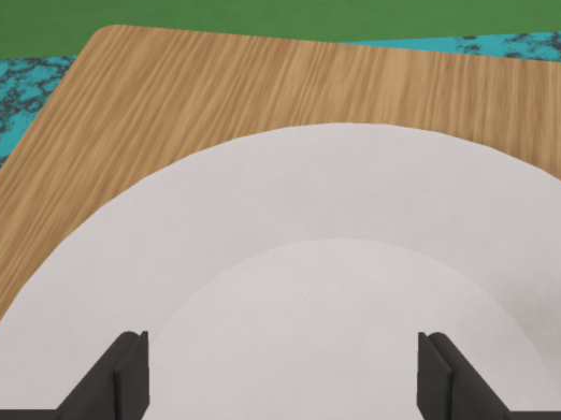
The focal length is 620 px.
Report the depth value at the plate near column 324, row 297. [metres] Round it. Answer in a sentence. The camera is 0.25m from the plate near column 324, row 297.
How far does the spot at pixel column 515, row 216 sit from the plate near column 324, row 297? [metres] Round it. Tell me briefly. Roughly 0.09m.
Of the spot at pixel column 360, row 241 and the spot at pixel column 89, row 168, which lies nearer to the camera? Answer in a sentence. The spot at pixel column 360, row 241 is nearer the lens.
Give me the direct distance from the spot at pixel column 89, row 168 to the spot at pixel column 360, row 241. [metres] Round it. Tell me briefly. About 0.14m, straight-line.
Depth of the spot at pixel column 533, row 268 from the viewer? [metres] Round it. Tell me briefly. Around 0.24m.
Which of the two, the spot at pixel column 515, row 216 or the spot at pixel column 44, row 71, is further from the camera? Tell me briefly. Probably the spot at pixel column 44, row 71.
how far the spot at pixel column 147, row 115 from the spot at pixel column 533, row 268
[metres] Round it. Tell me briefly. Around 0.20m, point to point.
